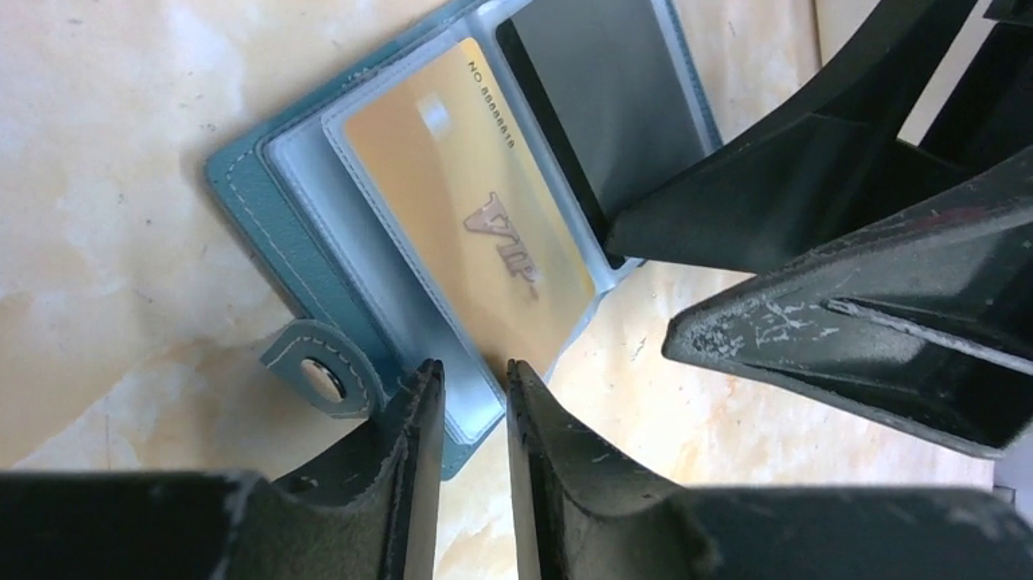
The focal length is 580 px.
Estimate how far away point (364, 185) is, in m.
0.132
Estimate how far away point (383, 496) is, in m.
0.079
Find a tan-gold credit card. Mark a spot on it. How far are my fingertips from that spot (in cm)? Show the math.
Where the fingertips would meet: at (473, 374), depth ≈ 14.9 cm
Tan-gold credit card: at (433, 134), depth ≈ 14.3 cm
Ahead = object depth − fingertip depth = 14.3 − 14.9 = -0.6 cm
Right of the fingertips ≈ -1.0 cm
Down from the fingertips ≈ -6.0 cm
Distance = √(ahead² + right² + down²) = √((-0.6)² + (-1.0)² + (-6.0)²) = 6.1 cm
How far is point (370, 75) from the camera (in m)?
0.137
